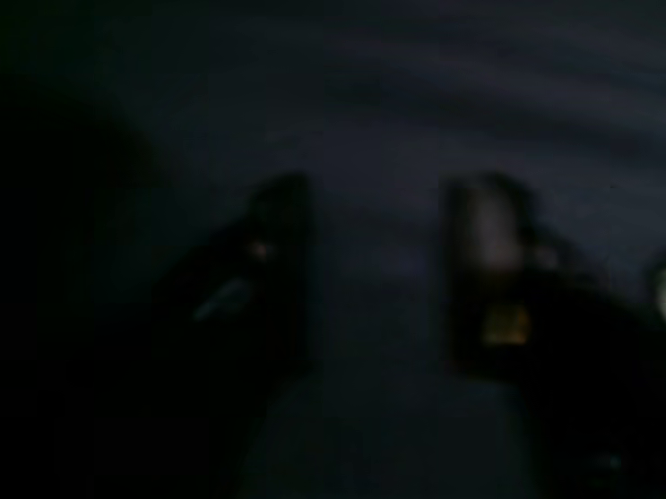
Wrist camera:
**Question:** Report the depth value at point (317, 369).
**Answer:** Around 8.2 inches

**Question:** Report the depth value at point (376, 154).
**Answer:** Around 7.5 inches

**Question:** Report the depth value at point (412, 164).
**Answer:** Around 7.5 inches

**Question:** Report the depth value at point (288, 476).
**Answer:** Around 8.6 inches

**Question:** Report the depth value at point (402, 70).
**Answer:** Around 7.2 inches

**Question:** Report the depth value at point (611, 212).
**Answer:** Around 8.1 inches

